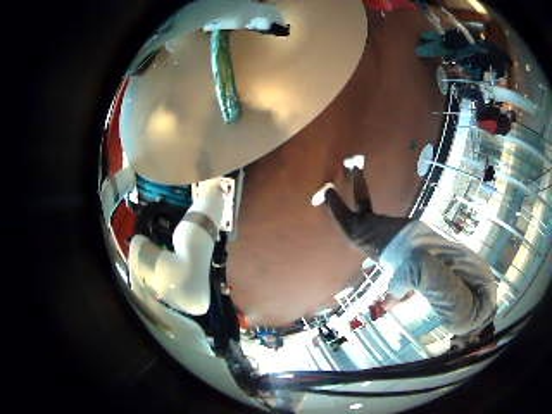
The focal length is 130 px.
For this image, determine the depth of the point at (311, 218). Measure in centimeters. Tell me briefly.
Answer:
The range from the camera to the point at (311, 218) is 136.4 centimeters.
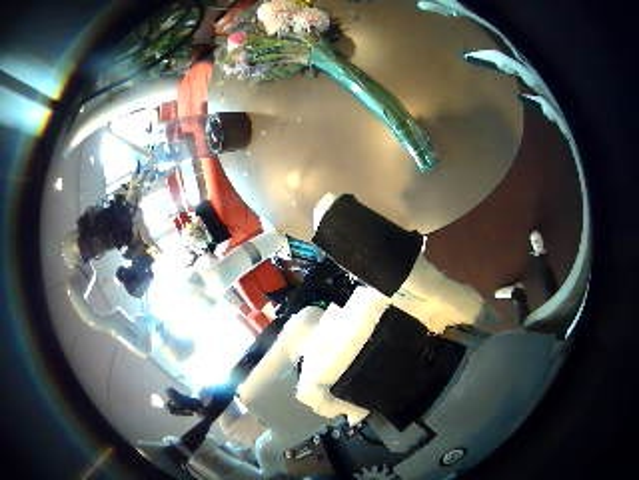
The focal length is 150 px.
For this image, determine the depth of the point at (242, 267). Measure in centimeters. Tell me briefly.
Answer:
The range from the camera to the point at (242, 267) is 46.1 centimeters.
